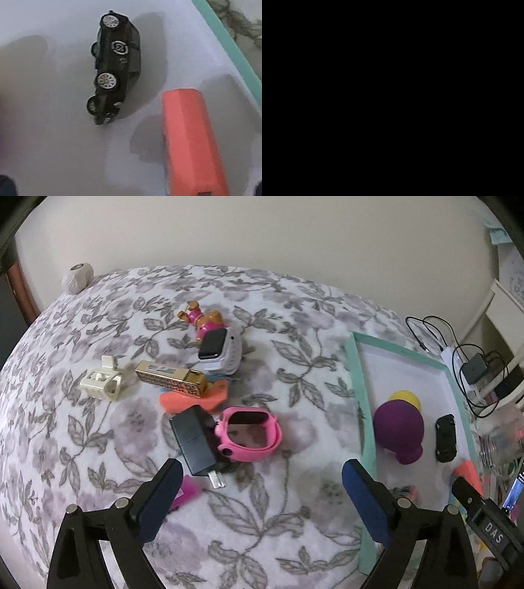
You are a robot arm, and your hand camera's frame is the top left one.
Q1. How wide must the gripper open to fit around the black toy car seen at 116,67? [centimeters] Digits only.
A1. 3

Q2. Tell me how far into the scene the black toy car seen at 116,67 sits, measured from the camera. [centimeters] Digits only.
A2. 17

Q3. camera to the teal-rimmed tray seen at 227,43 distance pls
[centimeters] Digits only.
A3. 18

